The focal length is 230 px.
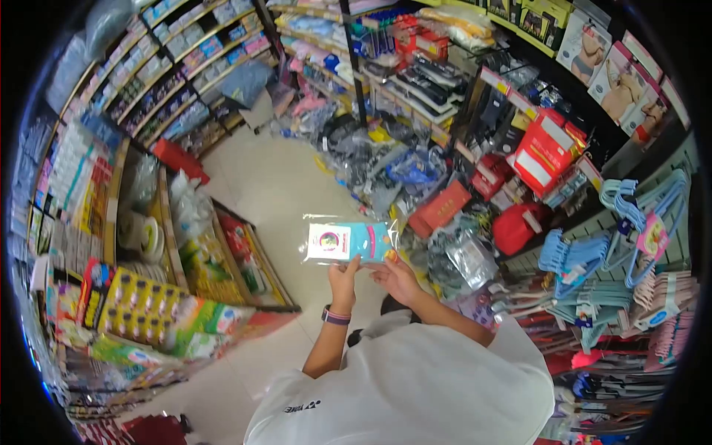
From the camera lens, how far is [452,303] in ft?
4.066

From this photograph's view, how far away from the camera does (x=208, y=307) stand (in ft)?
1.927

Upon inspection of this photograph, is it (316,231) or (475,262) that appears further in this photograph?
(475,262)

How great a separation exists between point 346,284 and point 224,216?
48.74 inches

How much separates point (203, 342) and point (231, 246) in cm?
85.1

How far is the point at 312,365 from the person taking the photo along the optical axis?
1.352ft

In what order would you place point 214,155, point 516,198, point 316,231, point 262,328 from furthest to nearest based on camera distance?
1. point 214,155
2. point 262,328
3. point 516,198
4. point 316,231

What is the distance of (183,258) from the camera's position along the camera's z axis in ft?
2.543

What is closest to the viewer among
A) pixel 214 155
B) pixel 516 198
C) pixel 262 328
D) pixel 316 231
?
pixel 316 231

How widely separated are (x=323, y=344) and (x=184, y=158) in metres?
2.505

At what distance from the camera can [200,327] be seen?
0.569 m

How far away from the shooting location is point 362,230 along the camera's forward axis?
509 millimetres

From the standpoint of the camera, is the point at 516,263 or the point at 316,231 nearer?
the point at 316,231

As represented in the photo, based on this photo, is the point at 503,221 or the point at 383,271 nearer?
the point at 383,271

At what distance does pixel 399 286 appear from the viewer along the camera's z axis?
0.494 meters

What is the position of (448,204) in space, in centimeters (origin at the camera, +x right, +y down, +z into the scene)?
(44.6, -10.4, 104.3)

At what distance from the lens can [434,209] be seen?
1089mm

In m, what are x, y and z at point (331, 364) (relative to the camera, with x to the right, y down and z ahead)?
(-0.054, 0.297, 0.422)

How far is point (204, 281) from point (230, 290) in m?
0.161

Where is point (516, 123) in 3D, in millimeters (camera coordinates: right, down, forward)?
(485, -310, 513)

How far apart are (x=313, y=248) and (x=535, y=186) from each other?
692mm

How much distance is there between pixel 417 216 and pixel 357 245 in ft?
2.417

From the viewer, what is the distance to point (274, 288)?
1.396m
